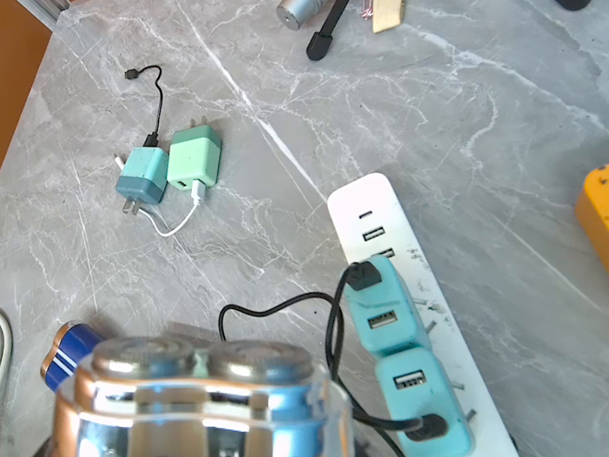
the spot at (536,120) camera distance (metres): 0.294
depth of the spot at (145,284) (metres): 0.353
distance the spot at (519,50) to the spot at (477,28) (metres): 0.033
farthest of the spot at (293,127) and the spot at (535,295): spot at (293,127)
